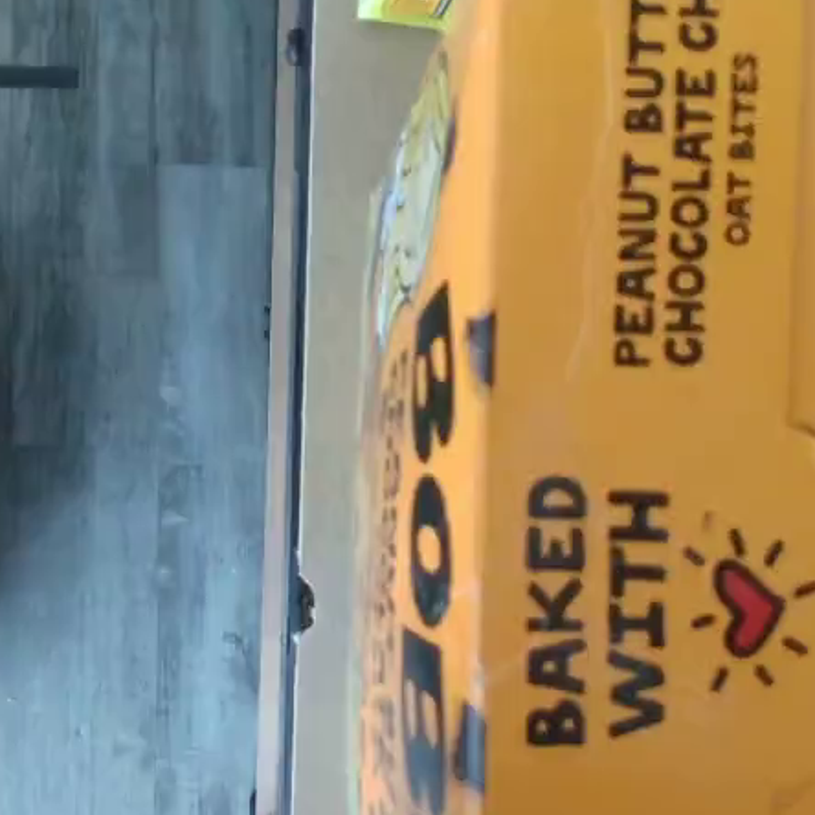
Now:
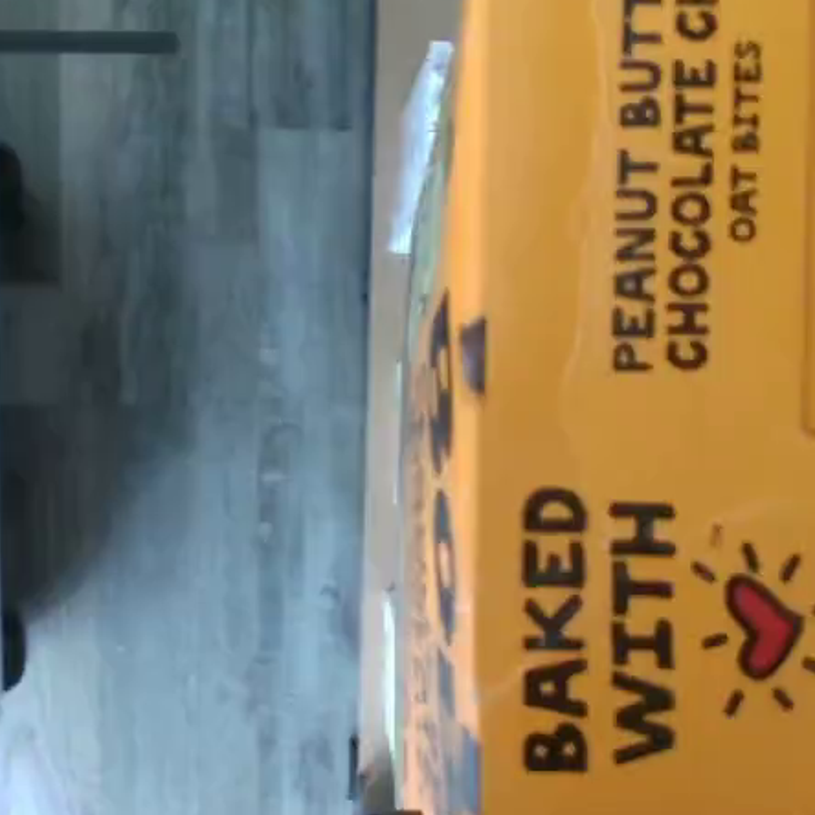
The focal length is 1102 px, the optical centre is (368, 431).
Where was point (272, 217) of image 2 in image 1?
[174, 253]
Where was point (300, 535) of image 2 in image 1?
[200, 579]
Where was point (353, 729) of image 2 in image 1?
[252, 783]
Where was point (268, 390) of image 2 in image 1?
[169, 429]
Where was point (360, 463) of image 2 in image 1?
[264, 505]
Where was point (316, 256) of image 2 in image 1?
[219, 293]
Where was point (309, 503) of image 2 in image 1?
[210, 547]
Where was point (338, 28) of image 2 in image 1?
[242, 65]
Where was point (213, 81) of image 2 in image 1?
[114, 116]
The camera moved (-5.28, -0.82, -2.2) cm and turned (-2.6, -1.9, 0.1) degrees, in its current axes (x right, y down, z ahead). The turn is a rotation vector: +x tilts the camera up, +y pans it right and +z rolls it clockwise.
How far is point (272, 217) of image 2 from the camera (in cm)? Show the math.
In image 1: (174, 253)
Lens distortion: small
Without the rotation = (174, 253) rotated by (2.6, 1.9, -0.1) degrees = (210, 203)
Parallax in x = 210 - 272 = -62 px
Pixels from centre = 210 - 368 = -158 px
Depth = (focal length · move right - pixels from centre · move ahead) / parallax = (1102 · (-5.28) - (-158) · (-2.2)) / (-62) = (-5818.56 - 347.6) / (-62) = -6166.16 / (-62) = 99.5 cm
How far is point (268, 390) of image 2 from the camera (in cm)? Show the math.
In image 1: (169, 429)
Lens distortion: small
Without the rotation = (169, 429) rotated by (2.6, 1.9, -0.1) degrees = (206, 379)
Parallax in x = 206 - 268 = -62 px
Pixels from centre = 206 - 368 = -162 px
Depth = (focal length · move right - pixels from centre · move ahead) / parallax = (1102 · (-5.28) - (-162) · (-2.2)) / (-62) = (-5818.56 - 356.4) / (-62) = -6174.96 / (-62) = 99.6 cm
